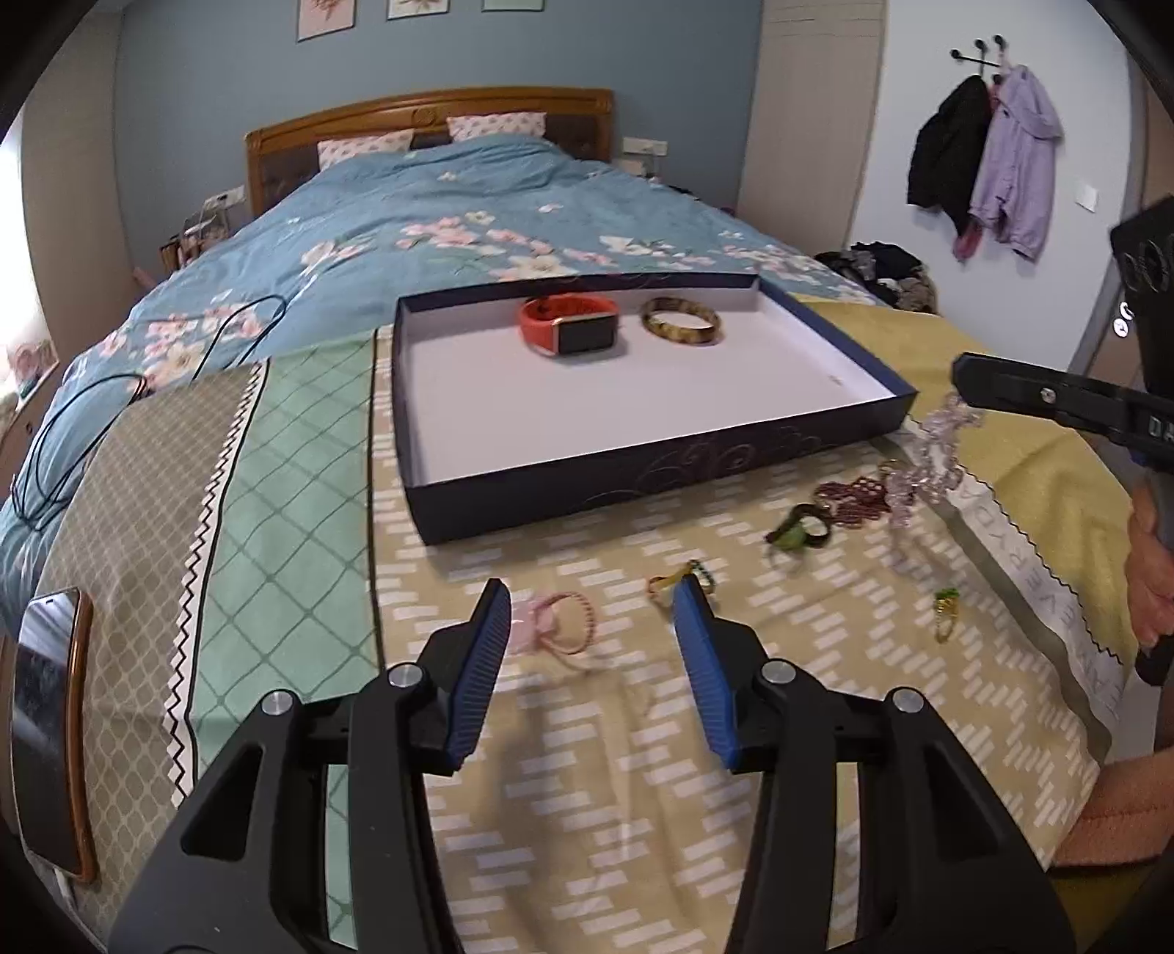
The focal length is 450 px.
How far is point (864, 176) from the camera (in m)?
1.410
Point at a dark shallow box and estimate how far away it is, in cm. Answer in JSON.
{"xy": [646, 470], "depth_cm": 18.3}
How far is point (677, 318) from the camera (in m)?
0.333
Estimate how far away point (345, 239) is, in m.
0.658
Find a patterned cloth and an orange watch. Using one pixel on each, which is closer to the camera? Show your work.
Patterned cloth: pixel (624, 771), depth ≈ 11.3 cm
Orange watch: pixel (569, 327), depth ≈ 26.0 cm
Compare the depths: 11.3 < 26.0
Closer to the camera: patterned cloth
